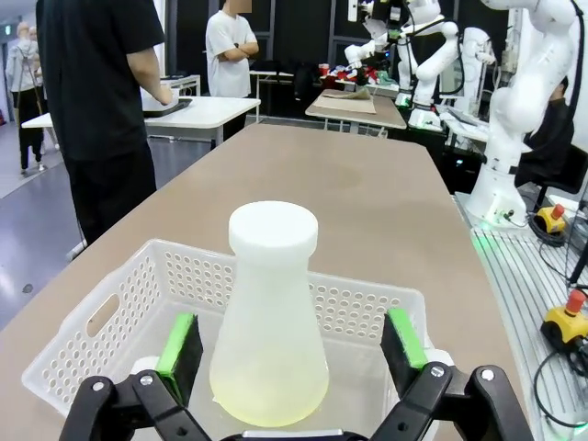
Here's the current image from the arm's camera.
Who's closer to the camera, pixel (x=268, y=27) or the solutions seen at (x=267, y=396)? The solutions seen at (x=267, y=396).
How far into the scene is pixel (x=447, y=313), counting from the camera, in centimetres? About 37.3 centimetres.
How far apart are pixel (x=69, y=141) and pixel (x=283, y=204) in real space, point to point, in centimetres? About 97.7 centimetres.
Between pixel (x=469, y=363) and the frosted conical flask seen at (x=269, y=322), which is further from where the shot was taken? Pixel (x=469, y=363).
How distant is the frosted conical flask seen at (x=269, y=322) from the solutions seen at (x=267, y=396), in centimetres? About 6.5 centimetres.
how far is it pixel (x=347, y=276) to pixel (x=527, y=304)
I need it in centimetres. About 47.6 centimetres.
